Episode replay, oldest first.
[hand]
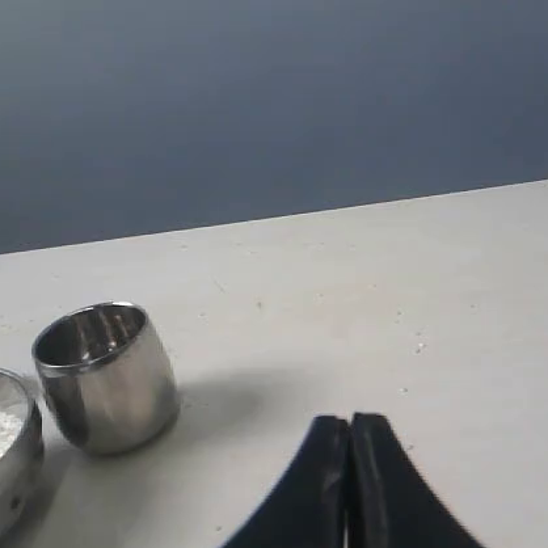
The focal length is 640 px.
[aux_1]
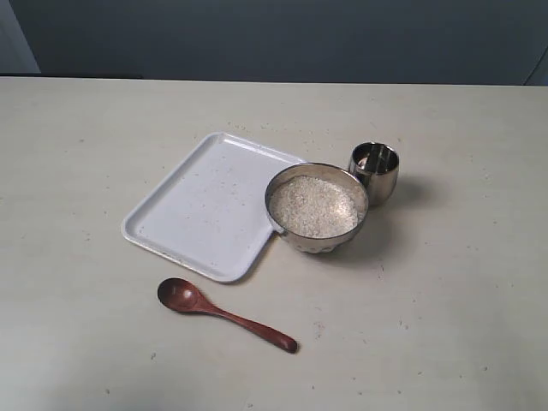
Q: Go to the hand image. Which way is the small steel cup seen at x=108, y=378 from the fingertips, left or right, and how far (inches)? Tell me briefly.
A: About 5.4 inches left, I think.
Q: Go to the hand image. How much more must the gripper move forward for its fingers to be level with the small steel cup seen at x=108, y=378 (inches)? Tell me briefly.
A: Estimated 8.9 inches.
